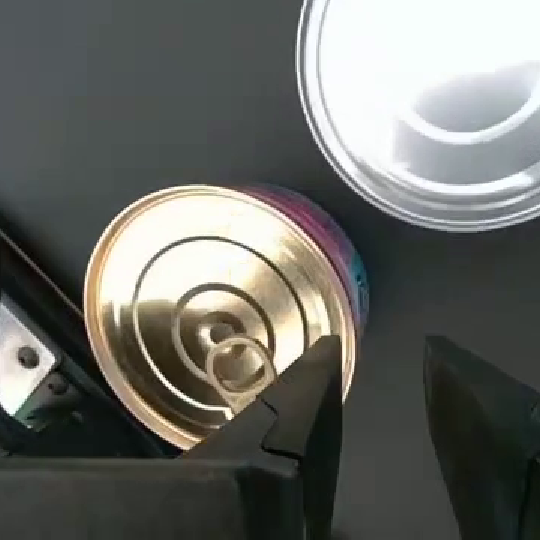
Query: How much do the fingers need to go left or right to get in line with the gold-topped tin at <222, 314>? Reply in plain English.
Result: Just about 3.9cm left.
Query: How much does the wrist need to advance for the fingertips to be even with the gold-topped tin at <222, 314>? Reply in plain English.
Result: About 2.1cm along the axis.
